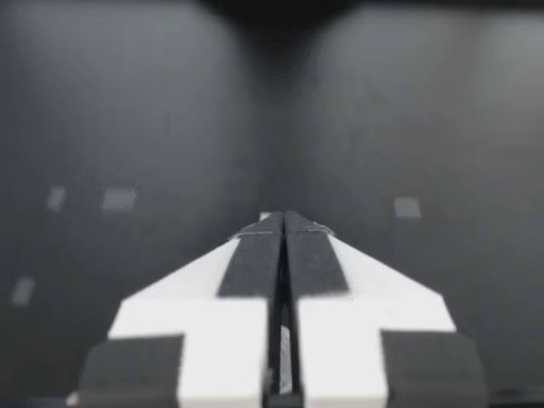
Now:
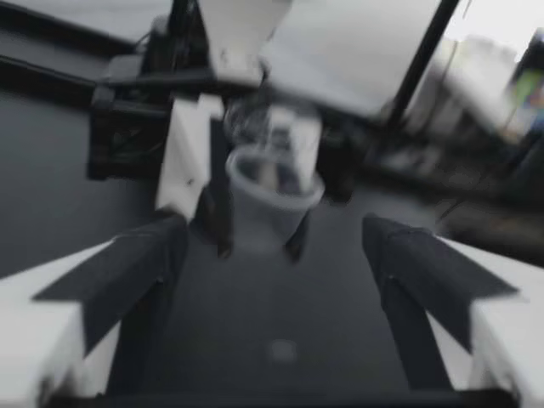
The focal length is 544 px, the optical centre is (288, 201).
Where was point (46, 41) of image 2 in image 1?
out of view
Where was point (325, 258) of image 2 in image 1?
[443, 106]
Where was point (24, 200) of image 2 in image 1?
[145, 102]
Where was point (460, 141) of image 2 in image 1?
out of view
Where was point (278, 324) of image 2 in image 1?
[401, 183]
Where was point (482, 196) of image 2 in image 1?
out of view
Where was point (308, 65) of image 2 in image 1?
out of view
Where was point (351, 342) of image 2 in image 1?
[478, 190]
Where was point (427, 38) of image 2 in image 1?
out of view
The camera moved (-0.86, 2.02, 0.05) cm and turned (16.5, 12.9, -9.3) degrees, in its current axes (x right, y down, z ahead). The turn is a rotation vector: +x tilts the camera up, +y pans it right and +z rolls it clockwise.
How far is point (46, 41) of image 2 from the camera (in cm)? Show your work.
Match in image 1: out of view, so can't triangulate
Depth ≈ 69.2 cm
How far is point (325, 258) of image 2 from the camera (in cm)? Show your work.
Match in image 1: (443, 106)
Lens distortion: small
Without the rotation = (443, 106) rotated by (-16.5, -12.9, 9.3) degrees = (316, 280)
Disparity in y = 280 − 258 = 22 px
Pixels from centre = 280 − 201 = 79 px
Depth = (focal length × move down − pixels from centre × move ahead) ÷ disparity = (544 × 2.02 − 79 × 0.05) ÷ 22 = (1098.88 − 3.95) ÷ 22 = 1094.93 ÷ 22 = 49.8 cm
